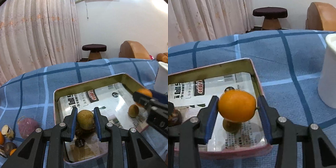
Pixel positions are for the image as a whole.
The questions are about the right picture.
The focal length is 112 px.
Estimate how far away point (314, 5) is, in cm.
83.3
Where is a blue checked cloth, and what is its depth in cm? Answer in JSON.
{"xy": [286, 59], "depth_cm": 20.9}
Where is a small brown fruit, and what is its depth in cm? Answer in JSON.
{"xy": [231, 126], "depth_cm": 14.1}
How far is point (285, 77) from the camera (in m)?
0.201
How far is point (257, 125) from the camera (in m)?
0.140
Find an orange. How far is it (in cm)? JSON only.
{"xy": [237, 108], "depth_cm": 9.7}
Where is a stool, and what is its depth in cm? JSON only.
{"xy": [269, 17], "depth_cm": 166.7}
